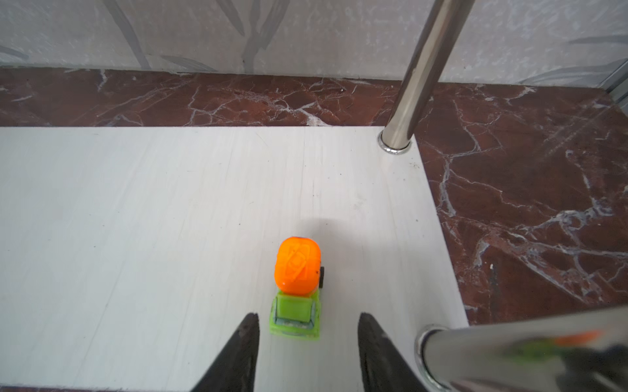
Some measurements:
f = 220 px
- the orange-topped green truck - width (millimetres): 23
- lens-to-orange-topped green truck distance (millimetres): 117
